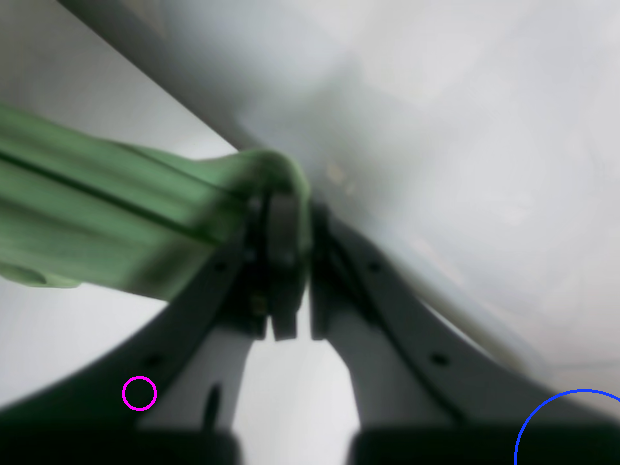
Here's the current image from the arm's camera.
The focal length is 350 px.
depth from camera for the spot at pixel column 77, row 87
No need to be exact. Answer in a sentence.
Its depth is about 0.43 m.
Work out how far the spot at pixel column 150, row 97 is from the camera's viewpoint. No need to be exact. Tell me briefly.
Looks like 0.46 m.
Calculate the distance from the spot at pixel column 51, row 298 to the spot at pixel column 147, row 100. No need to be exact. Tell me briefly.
About 0.27 m, straight-line.
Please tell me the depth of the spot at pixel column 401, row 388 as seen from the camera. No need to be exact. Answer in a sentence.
It's about 0.06 m away.
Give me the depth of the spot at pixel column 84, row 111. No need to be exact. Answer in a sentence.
The camera is 0.42 m from the spot at pixel column 84, row 111.
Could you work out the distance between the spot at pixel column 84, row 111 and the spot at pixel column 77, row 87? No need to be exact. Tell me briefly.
Approximately 0.04 m.
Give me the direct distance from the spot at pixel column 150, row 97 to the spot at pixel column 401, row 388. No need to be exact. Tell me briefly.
roughly 0.51 m
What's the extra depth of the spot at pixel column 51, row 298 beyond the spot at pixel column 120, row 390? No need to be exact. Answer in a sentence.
The spot at pixel column 51, row 298 is farther by 0.30 m.
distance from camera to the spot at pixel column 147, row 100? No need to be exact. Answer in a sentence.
I'd estimate 0.46 m.
